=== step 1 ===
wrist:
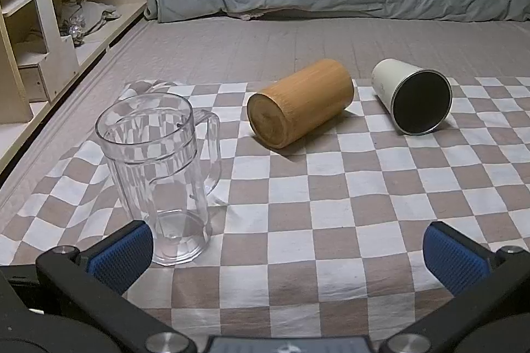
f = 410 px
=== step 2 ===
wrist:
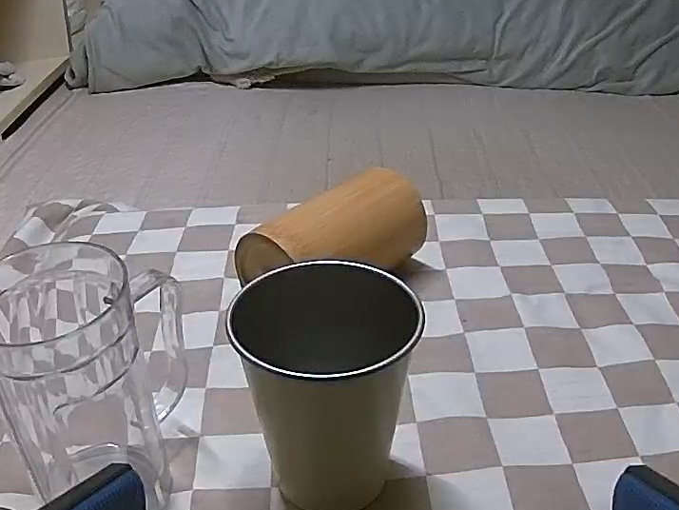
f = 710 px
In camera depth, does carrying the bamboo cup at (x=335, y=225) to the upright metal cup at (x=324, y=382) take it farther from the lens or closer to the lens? closer
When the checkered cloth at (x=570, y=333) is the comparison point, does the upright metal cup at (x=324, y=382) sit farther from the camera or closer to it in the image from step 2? closer
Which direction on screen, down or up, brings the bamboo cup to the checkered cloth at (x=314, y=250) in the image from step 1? down
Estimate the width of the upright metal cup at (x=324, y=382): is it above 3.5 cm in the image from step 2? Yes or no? Yes
